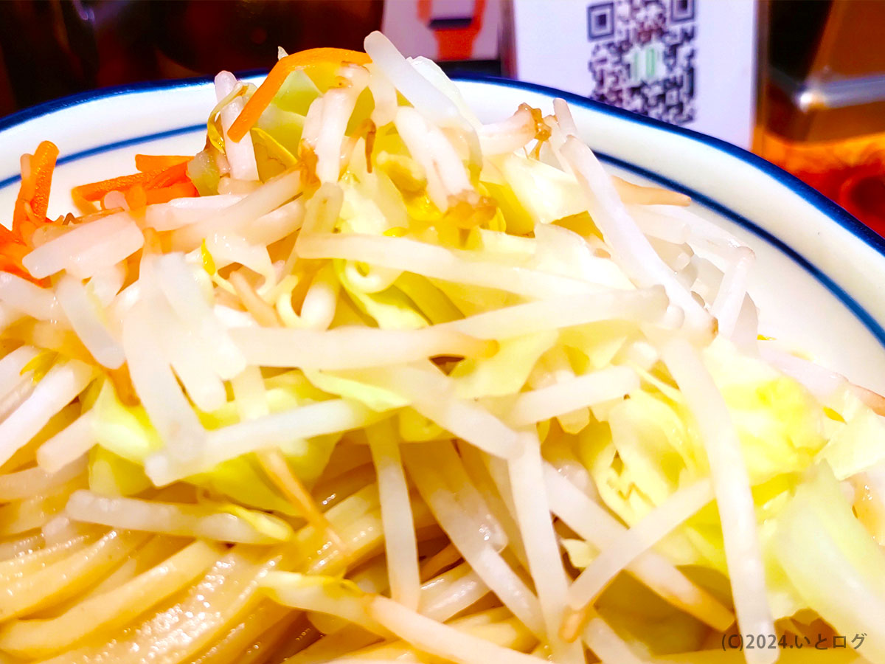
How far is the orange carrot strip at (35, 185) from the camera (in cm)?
18.3
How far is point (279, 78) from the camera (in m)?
0.16
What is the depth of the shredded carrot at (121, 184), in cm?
21.2
